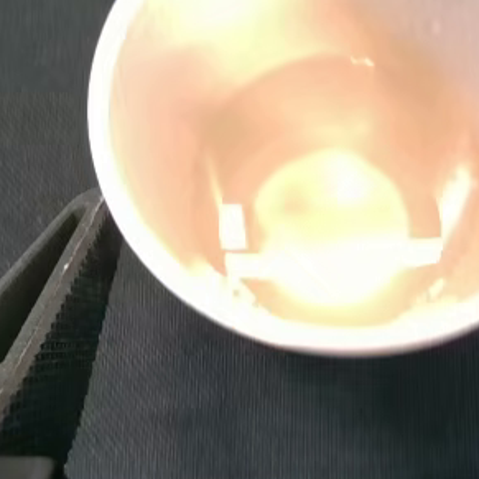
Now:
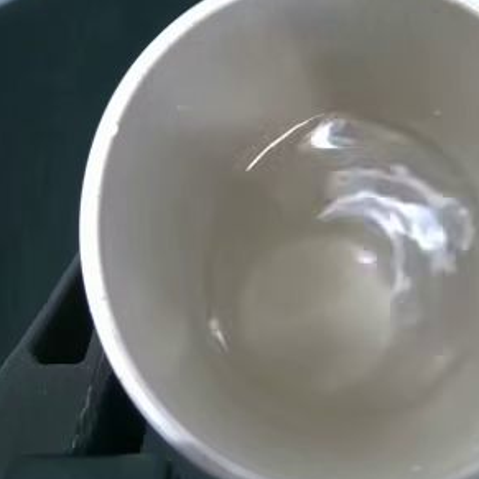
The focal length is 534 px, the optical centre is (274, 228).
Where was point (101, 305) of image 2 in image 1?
moved
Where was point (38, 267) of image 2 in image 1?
out of view
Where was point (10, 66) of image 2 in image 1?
out of view
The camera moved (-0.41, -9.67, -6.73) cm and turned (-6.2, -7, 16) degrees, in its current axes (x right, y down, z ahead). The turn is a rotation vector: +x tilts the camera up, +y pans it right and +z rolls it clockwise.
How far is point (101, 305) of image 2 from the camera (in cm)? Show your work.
In image 1: it moved, so can't triangulate
Depth ~ 7.2 cm
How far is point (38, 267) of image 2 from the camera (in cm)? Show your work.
In image 1: out of view, so can't triangulate
Depth ~ 28.7 cm
